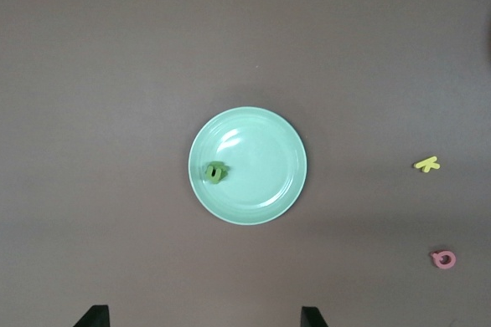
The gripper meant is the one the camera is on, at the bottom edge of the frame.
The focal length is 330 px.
[INFO] claw alignment to the green plate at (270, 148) (mm; use signs: + is right and down): 86, -120
[INFO] the green plate depth (mm): 558
